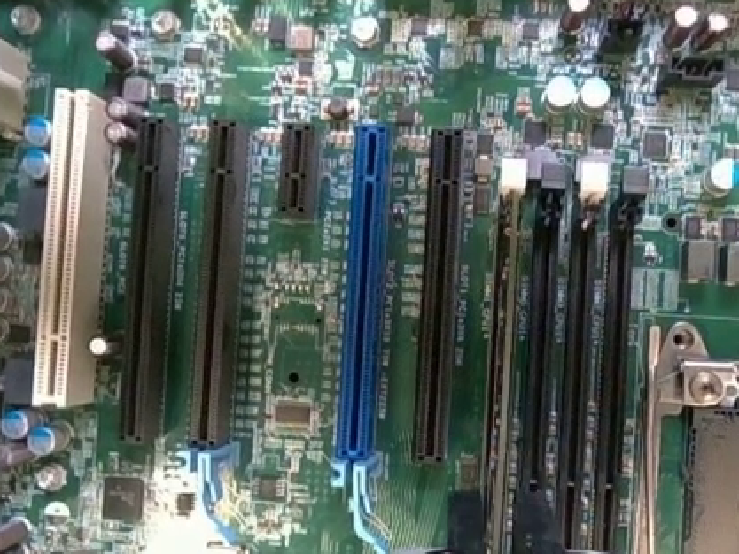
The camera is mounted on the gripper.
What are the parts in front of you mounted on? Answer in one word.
Motherboard
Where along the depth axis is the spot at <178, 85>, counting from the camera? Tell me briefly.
Roughly 208 millimetres from the viewpoint.
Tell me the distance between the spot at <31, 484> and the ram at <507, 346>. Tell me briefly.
Best guess: 141 millimetres.
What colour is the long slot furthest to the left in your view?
Off-white
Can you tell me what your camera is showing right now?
A close view of a green computer motherboard with white, black and blue expansion slots, memory slots on the right and part of a metal CPU socket at the lower right.
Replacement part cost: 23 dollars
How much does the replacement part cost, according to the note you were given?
The replacement part costs 23 dollars.
